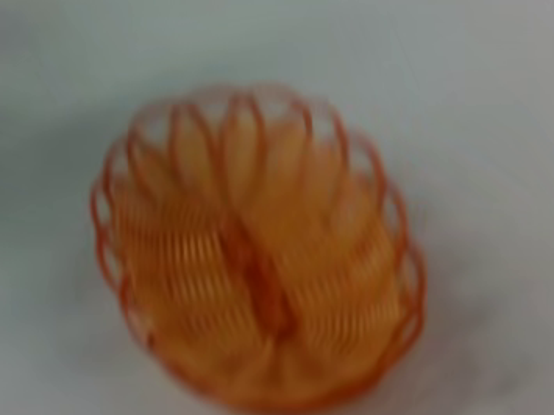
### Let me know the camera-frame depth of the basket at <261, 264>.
~44.3 cm

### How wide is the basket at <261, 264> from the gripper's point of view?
~14.6 cm

